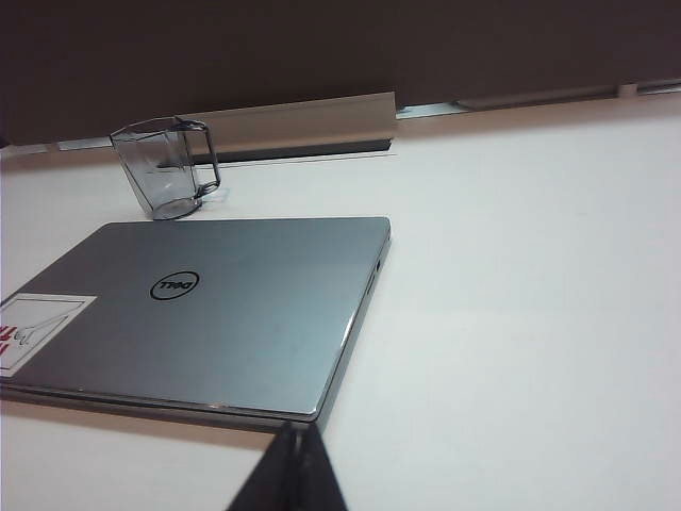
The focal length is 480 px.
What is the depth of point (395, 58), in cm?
69.5
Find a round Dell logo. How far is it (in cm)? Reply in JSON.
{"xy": [173, 285], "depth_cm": 40.2}
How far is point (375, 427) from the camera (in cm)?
27.3
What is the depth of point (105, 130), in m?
0.878
